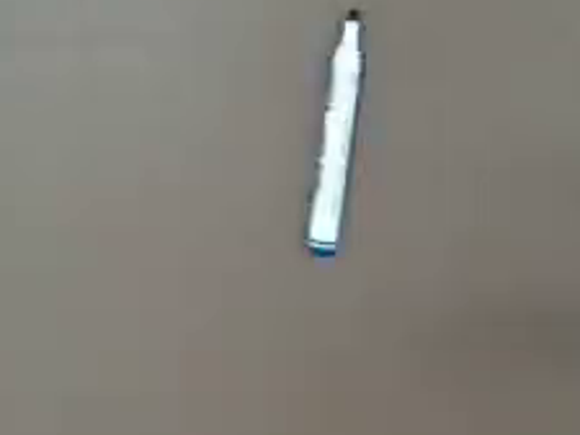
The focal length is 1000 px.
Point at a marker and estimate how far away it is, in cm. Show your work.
Location: (331, 137)
Opposite edges: (320, 256), (353, 11)
Span in the image = √((353 - 320)² + (256 - 11)²) = 247 px
Real span ≈ 13.7 cm
Depth = focal length · real span / span in the image = 1000 · 13.7 / 247 = 55.5 cm
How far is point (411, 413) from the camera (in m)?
0.587
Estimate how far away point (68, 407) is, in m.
0.595
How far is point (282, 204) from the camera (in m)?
0.571
